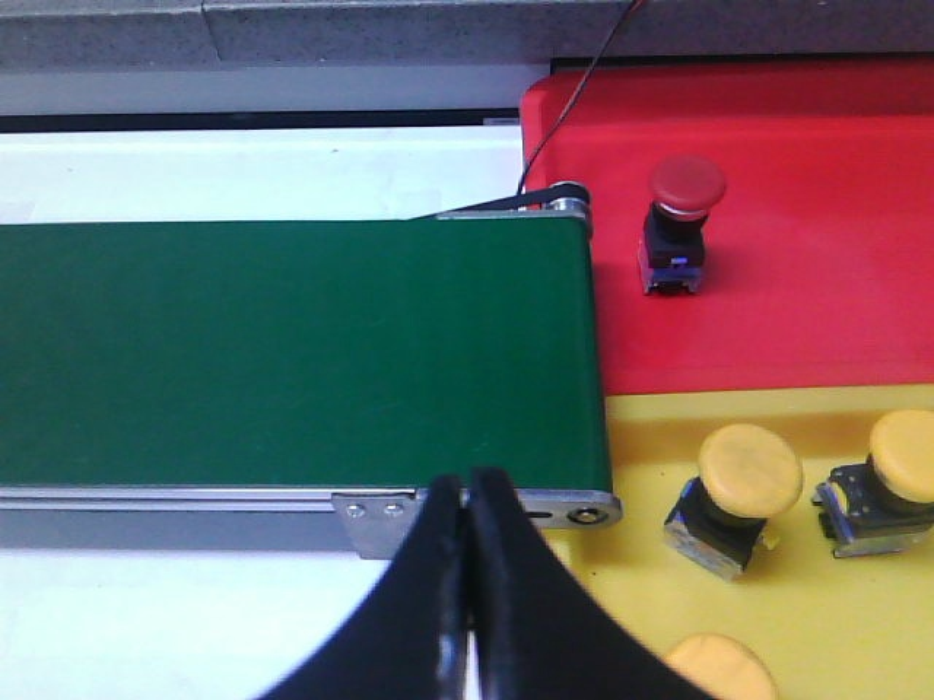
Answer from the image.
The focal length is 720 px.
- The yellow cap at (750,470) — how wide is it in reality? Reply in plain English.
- Around 3.7 cm across.
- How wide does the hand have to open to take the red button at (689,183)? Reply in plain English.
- roughly 3.6 cm
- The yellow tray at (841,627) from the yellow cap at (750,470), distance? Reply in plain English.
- About 9.7 cm apart.
